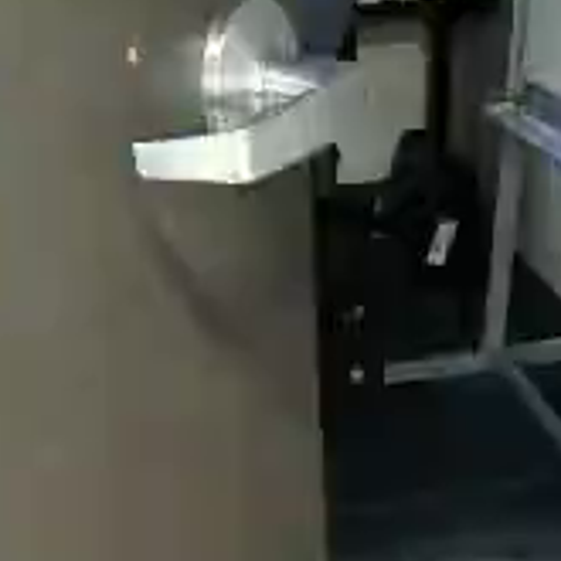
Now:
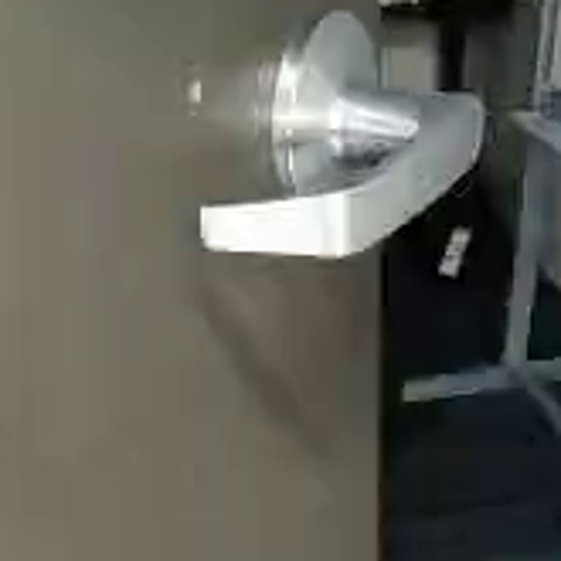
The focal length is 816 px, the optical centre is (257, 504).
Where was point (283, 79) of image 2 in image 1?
[210, 49]
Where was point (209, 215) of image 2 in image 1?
[140, 151]
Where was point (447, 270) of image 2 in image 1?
[433, 260]
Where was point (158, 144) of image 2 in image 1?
[97, 105]
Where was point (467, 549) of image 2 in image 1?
[441, 519]
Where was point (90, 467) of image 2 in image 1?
[45, 351]
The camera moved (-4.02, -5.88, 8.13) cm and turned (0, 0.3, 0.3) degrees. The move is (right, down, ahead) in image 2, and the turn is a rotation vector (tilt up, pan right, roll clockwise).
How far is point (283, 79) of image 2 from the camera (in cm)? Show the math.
Same point in image 1: (210, 49)
Lens distortion: small
With the camera's turn undone = (210, 49) rotated by (0, -0.3, -0.3) degrees = (203, 49)
Parallax in x = 203 - 283 = -80 px
Pixels from centre = 203 - 257 = -54 px
Depth = (focal length × move right - pixels from centre × move ahead) / parallax = (816 × (-4.02) - (-54) × 8.13) / (-80) = (-3280.32 - (-439.02)) / (-80) = -2841.3 / (-80) = 35.5 cm
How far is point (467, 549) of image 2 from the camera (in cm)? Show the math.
Same point in image 1: (441, 519)
Lens distortion: small
With the camera's turn undone = (441, 519) rotated by (0, -0.3, -0.3) degrees = (437, 518)
Parallax in y = 518 - 549 = -31 px
Pixels from centre = 518 - 504 = 14 px
Depth = (focal length × move down - pixels from centre × move ahead) / parallax = (816 × (-5.88) - 14 × 8.13) / (-31) = (-4798.08 - 113.82) / (-31) = -4911.9 / (-31) = 158.4 cm
